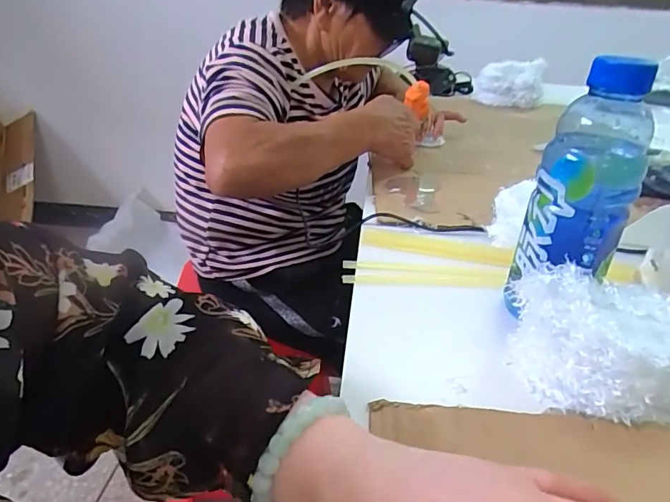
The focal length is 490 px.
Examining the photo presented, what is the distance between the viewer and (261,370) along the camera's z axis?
0.268 meters

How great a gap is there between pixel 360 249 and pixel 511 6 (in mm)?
2030

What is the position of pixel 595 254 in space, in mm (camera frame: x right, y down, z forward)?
(198, 3, 375)

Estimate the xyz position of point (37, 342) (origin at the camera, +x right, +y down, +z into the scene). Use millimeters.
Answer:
(-132, 41, 215)

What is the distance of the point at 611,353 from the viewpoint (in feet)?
1.018

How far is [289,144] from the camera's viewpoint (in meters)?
0.598

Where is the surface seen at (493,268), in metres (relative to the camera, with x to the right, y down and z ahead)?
(0.160, 0.018, 0.496)

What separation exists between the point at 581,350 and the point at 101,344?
0.952 feet

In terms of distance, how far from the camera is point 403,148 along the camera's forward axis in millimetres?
720

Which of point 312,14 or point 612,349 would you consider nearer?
point 612,349

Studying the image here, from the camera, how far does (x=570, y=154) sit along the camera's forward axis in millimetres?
364

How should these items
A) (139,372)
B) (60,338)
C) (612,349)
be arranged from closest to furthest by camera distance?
1. (60,338)
2. (139,372)
3. (612,349)

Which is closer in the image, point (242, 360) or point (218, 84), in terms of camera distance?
point (242, 360)

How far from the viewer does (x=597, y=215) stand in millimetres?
358

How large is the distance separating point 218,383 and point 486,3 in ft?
7.516

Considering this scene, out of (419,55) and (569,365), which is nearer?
(569,365)

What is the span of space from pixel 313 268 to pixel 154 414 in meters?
0.594

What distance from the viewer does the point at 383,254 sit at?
0.514 metres

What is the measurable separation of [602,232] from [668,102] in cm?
128.9

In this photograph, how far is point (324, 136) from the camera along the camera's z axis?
62.5cm

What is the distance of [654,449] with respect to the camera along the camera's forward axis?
302 millimetres

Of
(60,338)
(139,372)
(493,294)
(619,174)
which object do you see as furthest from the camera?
(493,294)

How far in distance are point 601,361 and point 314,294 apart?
21.27 inches
